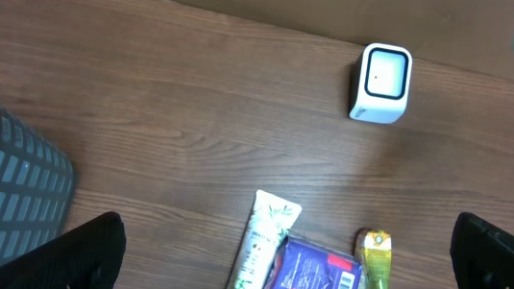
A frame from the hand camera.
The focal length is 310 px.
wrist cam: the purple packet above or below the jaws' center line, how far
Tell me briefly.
Approximately 12.2 in down.

